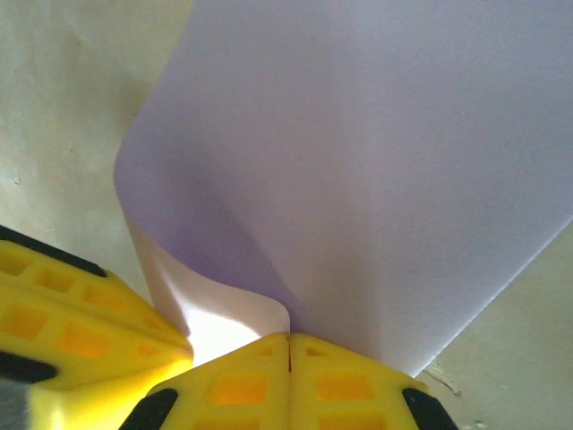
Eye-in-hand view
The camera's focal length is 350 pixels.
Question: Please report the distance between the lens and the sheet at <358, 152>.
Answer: 0.077 m

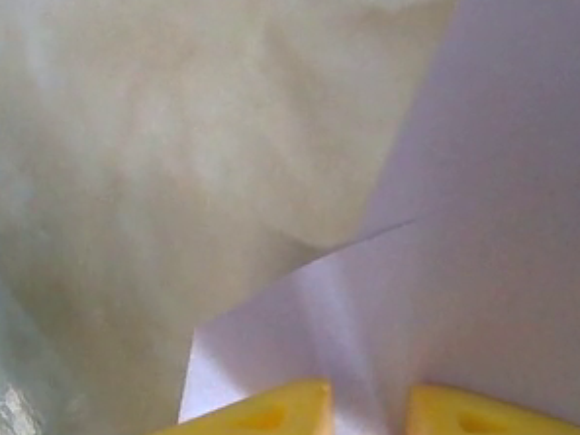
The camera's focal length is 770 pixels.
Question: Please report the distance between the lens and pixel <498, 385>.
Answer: 0.082 m

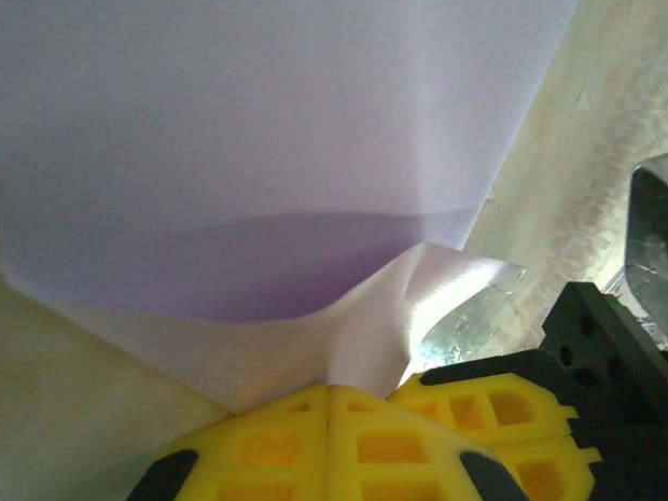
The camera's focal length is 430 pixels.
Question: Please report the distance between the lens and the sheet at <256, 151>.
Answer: 0.052 m

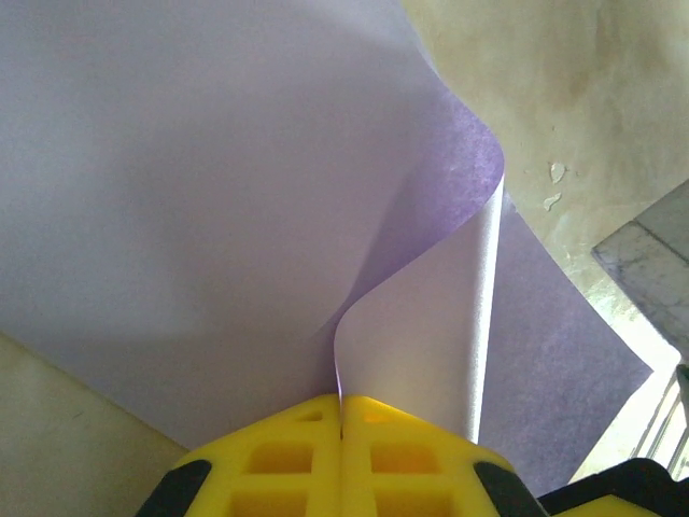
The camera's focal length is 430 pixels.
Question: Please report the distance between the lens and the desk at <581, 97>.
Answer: 0.144 m

